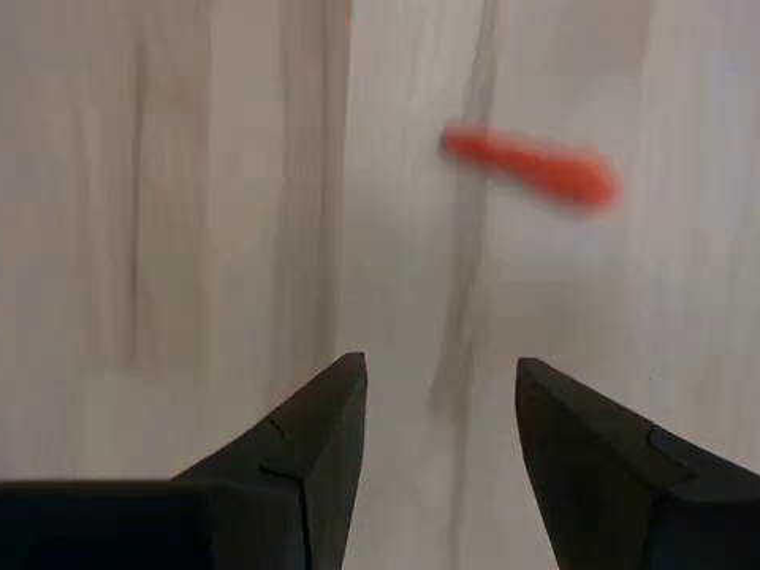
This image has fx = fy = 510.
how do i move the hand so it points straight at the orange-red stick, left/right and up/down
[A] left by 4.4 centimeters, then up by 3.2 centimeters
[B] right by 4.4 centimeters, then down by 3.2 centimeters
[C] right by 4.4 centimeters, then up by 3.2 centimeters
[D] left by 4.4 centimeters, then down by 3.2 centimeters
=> [C] right by 4.4 centimeters, then up by 3.2 centimeters
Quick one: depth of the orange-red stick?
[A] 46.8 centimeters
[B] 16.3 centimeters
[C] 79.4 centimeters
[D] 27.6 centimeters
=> [B] 16.3 centimeters
